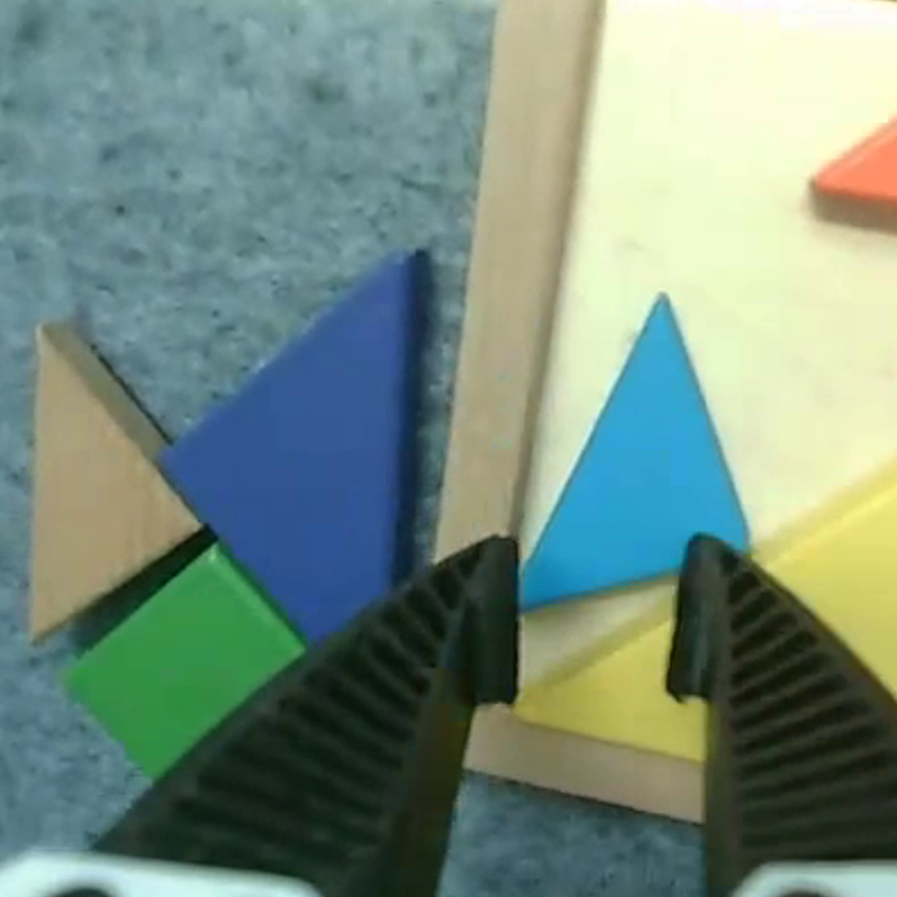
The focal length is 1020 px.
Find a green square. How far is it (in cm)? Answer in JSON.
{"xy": [187, 664], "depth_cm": 14.6}
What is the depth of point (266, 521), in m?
0.14
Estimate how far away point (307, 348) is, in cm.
13.4
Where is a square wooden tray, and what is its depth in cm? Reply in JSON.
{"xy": [539, 173], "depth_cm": 12.4}
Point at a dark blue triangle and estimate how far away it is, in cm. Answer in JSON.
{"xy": [321, 446], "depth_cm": 13.6}
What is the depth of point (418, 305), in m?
0.13
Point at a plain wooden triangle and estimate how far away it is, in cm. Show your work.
Location: (96, 489)
Opposite edges: (32, 480), (168, 484)
Span in the image = √((168 − 32)² + (484 − 480)²) = 136 px
Actual span ≈ 2.0 cm
Depth = focal length × actual span ÷ span in the image = 1020 × 2.0 ÷ 136 = 15.0 cm
